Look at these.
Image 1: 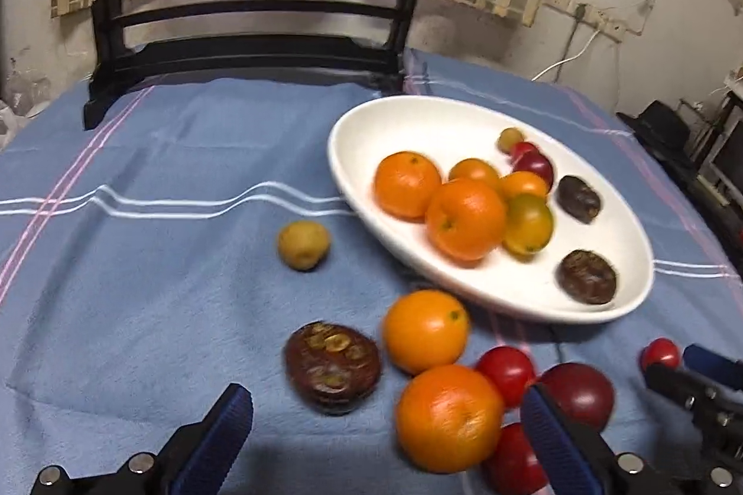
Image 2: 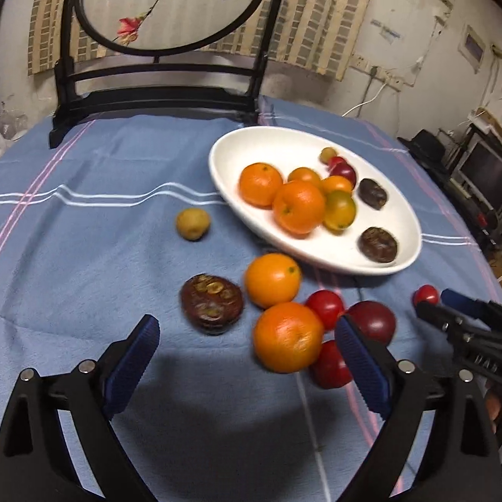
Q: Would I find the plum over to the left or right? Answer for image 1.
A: Right.
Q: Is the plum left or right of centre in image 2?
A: Right.
